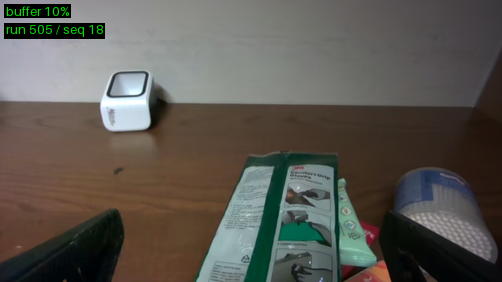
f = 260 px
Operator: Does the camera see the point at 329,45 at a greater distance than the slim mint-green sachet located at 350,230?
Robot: yes
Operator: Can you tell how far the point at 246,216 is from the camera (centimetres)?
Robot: about 29.4 centimetres
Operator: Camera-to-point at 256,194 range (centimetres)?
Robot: about 31.9 centimetres
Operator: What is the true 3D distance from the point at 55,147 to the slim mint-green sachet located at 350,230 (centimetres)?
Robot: about 48.8 centimetres
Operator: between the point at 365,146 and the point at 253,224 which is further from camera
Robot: the point at 365,146
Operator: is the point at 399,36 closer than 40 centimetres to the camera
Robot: no
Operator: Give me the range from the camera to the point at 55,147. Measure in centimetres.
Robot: about 44.4 centimetres
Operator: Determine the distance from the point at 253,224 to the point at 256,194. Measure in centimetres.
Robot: about 4.7 centimetres
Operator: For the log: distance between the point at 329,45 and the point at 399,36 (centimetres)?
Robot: about 14.7 centimetres
